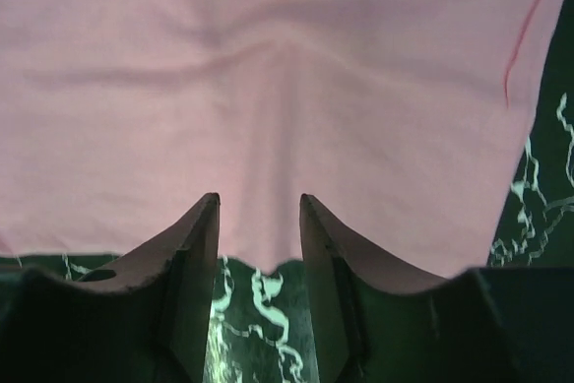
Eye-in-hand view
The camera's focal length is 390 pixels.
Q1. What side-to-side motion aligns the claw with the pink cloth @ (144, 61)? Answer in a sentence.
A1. The TCP must translate sideways to align with the pink cloth @ (144, 61), by 0.070m left.

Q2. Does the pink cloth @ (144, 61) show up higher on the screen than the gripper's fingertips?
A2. Yes.

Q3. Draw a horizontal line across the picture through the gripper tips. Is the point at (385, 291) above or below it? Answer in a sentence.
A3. The point at (385, 291) appears below the gripper tips in the picture.

